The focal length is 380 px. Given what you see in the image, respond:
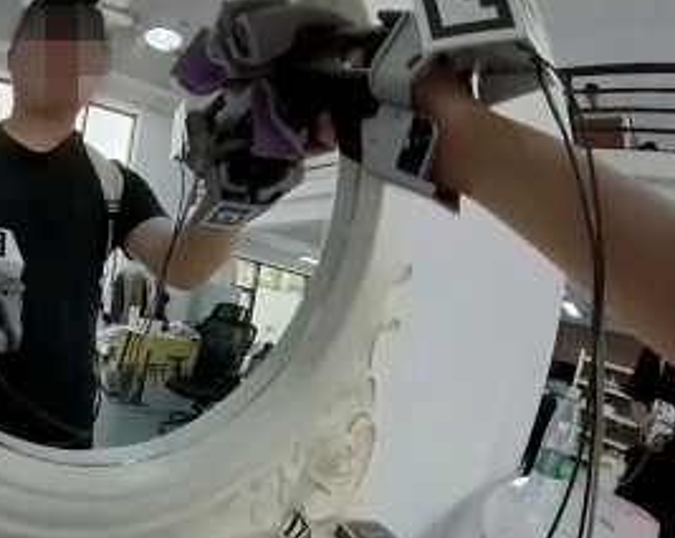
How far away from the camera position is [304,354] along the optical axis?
369mm

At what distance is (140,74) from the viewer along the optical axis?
15.922 ft

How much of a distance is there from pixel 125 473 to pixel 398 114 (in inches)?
12.70

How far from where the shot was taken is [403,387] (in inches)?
19.63

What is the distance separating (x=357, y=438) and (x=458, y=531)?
0.841 m

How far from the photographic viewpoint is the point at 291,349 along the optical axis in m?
0.375

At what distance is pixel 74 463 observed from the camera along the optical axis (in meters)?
0.200

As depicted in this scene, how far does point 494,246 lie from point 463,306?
0.143 m

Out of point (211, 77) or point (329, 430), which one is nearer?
point (211, 77)

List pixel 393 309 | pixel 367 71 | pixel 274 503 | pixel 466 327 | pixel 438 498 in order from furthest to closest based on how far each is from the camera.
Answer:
pixel 438 498 → pixel 466 327 → pixel 393 309 → pixel 274 503 → pixel 367 71

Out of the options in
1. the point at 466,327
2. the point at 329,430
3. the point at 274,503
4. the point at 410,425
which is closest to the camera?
the point at 274,503

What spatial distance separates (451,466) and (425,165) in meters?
0.661

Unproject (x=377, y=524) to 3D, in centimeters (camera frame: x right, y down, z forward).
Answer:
(7.3, 29.7, 42.6)

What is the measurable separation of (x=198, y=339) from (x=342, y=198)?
298.1 cm

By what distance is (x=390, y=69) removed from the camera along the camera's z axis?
10.54 inches

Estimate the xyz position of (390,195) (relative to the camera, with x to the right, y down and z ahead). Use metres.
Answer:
(0.055, -0.074, 0.428)

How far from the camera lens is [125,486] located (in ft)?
0.693

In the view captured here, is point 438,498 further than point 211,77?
Yes

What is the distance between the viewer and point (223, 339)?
321.3 cm

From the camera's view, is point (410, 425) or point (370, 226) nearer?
point (370, 226)

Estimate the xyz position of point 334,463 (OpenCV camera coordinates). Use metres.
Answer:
(0.010, 0.204, 0.394)

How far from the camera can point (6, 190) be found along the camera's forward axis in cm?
49.4

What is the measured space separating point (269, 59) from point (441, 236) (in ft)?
1.031
